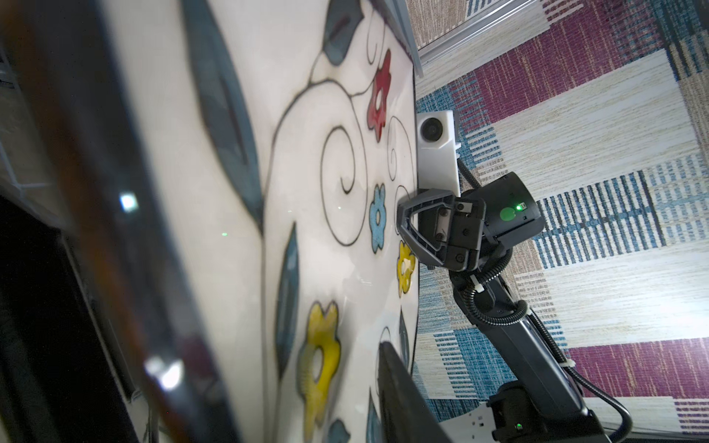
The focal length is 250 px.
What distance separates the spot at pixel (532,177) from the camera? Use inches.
Maybe 23.5 in.
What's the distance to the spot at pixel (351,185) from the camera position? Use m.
Roughly 0.097 m.
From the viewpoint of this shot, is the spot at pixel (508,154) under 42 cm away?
No.
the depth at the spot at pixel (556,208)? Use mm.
587 mm from the camera.
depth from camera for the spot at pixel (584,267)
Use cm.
Maybe 58.4 cm.
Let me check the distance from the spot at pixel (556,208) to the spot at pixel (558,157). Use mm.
Straight line: 113 mm.
